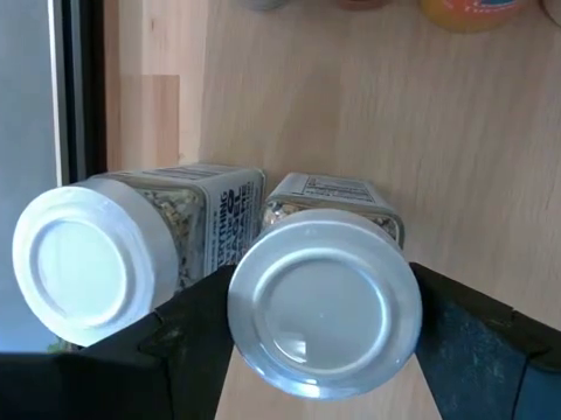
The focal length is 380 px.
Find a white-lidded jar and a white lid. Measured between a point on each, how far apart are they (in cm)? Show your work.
White-lidded jar: at (125, 233), depth ≈ 9.6 cm
White lid: at (94, 251), depth ≈ 9.7 cm
Offset across the image ≈ 1.0 cm
Depth offset = 9.7 − 9.6 = 0.1 cm
Straight-line distance = √(offset across the image² + depth offset²) = √(1.0² + 0.1²) = 1.0 cm
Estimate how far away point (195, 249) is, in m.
0.114
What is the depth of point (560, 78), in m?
0.160
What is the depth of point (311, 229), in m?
0.082
